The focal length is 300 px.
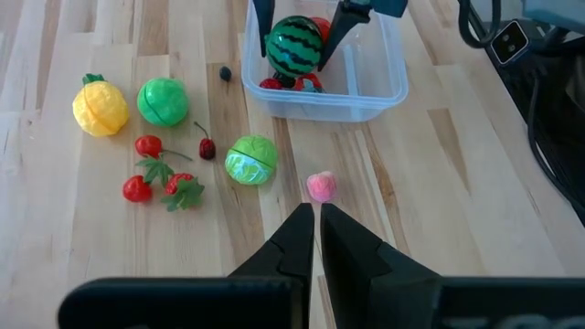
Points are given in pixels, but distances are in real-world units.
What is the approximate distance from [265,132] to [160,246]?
0.525 ft

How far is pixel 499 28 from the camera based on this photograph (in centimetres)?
45.2

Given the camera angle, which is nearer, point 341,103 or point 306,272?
point 306,272

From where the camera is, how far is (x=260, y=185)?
314mm

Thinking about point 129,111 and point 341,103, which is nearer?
point 341,103

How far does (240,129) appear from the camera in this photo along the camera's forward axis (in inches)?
13.31

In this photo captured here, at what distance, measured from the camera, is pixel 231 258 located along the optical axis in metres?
0.283

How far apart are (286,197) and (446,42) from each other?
0.343 meters

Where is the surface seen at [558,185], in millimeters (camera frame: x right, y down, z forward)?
(319, 22, 355)

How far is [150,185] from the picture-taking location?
0.300 metres

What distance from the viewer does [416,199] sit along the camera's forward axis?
1.082 feet

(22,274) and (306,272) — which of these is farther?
(22,274)

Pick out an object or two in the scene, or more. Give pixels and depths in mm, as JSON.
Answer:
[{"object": "yellow fruit", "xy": [101, 108], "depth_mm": 289}, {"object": "striped watermelon ball", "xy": [294, 47], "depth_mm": 298}]

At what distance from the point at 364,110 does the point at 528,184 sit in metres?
0.230

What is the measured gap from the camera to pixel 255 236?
0.293 m

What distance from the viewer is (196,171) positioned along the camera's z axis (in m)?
0.312

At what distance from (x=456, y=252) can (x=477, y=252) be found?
0.024 m

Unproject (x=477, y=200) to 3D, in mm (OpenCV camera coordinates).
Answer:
(210, 38, 339)
